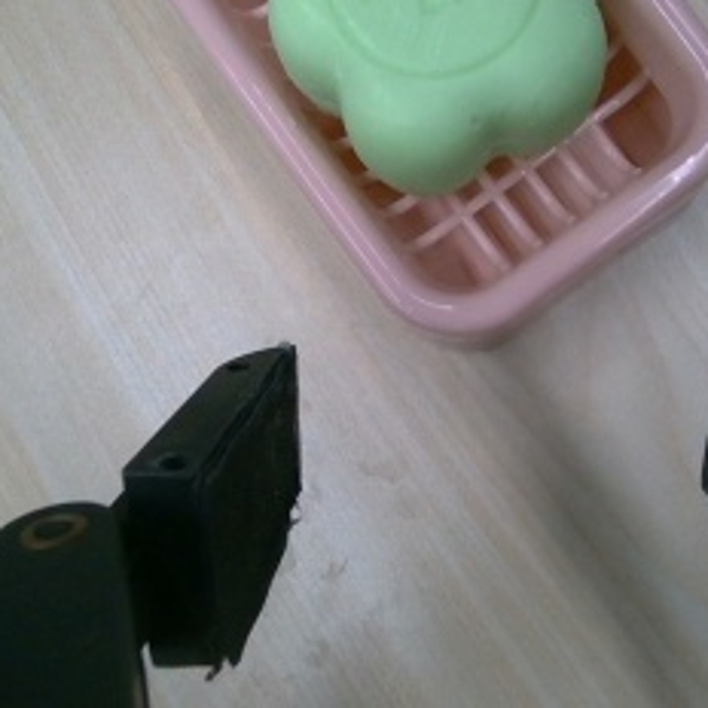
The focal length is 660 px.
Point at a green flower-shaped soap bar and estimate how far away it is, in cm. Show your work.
Location: (450, 59)
Endpoints: (300, 85), (599, 85)
Span in the image = 599 - 300 = 299 px
Actual span ~ 5.5 cm
Depth = focal length * actual span / span in the image = 660 * 5.5 / 299 = 12.1 cm
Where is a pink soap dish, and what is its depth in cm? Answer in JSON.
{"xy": [468, 257], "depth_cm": 14.9}
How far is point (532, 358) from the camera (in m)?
0.162
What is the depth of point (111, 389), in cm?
17.2
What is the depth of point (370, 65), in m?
0.113
